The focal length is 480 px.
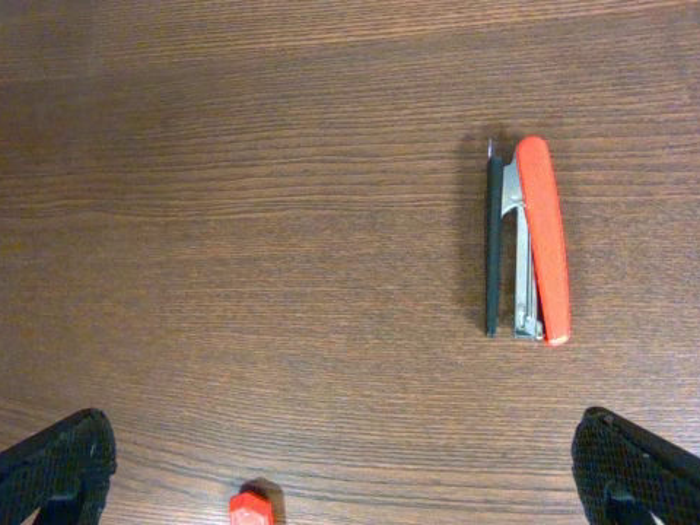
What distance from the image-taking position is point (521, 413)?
246 millimetres

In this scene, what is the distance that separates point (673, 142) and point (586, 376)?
0.129m

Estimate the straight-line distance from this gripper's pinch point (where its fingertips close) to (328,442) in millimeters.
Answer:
184

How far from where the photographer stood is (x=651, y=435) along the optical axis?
0.078 metres

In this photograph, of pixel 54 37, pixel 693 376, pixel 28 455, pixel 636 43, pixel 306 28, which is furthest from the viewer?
pixel 54 37

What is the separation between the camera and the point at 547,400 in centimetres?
24.4

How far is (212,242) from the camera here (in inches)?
11.57

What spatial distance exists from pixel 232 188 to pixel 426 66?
0.137 m

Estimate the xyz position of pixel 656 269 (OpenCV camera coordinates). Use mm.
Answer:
(156, 3, 239)

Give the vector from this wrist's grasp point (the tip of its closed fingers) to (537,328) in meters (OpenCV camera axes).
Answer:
(0.094, -0.001, 0.138)

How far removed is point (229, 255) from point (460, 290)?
0.139 metres

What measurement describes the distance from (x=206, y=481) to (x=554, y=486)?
0.639 feet

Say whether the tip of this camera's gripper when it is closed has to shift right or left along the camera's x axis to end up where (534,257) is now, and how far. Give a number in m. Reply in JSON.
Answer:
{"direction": "right", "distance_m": 0.092}

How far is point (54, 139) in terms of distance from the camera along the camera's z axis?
327 millimetres

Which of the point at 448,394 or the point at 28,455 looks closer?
the point at 28,455

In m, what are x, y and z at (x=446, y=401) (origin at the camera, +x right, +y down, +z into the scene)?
(0.052, 0.075, 0.255)

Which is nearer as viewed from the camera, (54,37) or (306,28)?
(306,28)

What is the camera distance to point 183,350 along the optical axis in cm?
29.1

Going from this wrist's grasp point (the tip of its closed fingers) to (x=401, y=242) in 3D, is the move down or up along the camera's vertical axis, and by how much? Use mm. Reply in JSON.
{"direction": "up", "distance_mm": 45}

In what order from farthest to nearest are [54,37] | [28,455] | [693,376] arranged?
[54,37] > [693,376] > [28,455]

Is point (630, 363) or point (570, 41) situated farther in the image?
point (570, 41)

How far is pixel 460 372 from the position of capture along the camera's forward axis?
25.5 cm

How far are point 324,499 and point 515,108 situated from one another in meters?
0.243

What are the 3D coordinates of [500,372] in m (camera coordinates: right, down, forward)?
(0.080, 0.058, 0.251)

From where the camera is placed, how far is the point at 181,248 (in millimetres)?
298

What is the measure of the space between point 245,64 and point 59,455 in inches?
10.80

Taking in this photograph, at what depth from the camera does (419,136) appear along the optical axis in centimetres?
27.2
